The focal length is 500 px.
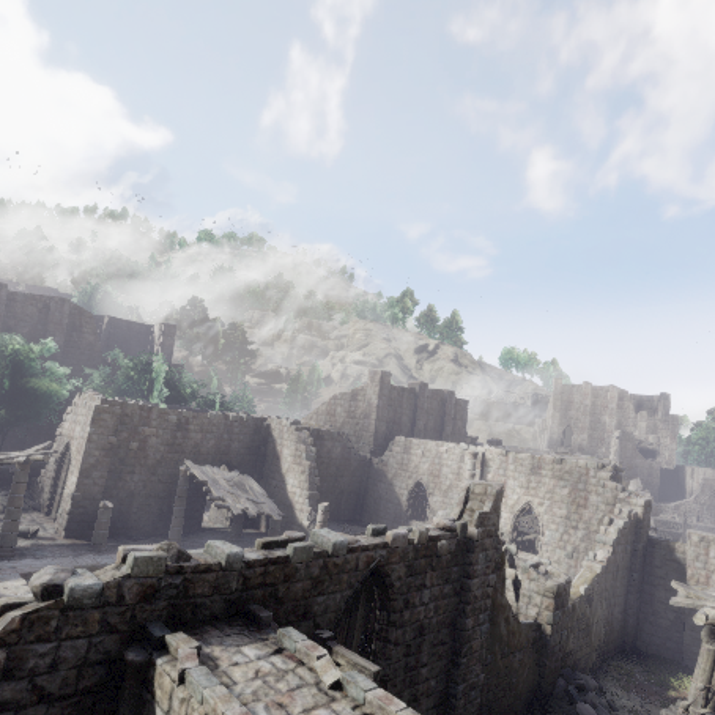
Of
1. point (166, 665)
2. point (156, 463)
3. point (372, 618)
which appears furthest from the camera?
point (156, 463)

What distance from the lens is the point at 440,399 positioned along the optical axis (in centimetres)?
4571

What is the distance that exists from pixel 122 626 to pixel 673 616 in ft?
86.7

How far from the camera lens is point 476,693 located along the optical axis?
13.9 metres

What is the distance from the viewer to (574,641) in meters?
19.3

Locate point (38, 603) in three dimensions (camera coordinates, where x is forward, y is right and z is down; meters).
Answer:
(7.25, -4.50, 3.55)

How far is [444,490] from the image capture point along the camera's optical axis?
33110mm

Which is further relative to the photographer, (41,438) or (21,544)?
(41,438)

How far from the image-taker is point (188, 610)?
8424 millimetres

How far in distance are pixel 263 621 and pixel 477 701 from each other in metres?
9.16

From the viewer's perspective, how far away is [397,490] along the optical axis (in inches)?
1419

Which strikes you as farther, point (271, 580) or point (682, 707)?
point (682, 707)

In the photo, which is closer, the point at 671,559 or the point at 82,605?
the point at 82,605

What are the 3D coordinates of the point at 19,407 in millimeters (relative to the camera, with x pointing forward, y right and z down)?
(35555, -22757, 3636)

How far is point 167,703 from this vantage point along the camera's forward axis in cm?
677

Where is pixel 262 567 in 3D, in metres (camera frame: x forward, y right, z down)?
(9.35, -1.76, 4.00)

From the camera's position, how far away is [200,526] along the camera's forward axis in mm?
29546

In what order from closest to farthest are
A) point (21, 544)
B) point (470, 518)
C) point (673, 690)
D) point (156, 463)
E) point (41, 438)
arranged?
point (470, 518), point (673, 690), point (21, 544), point (156, 463), point (41, 438)

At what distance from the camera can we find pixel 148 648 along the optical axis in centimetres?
758

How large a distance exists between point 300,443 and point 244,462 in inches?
169

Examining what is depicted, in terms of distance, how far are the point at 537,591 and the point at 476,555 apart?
18.9ft

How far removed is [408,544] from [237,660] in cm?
578

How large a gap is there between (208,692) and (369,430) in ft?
110
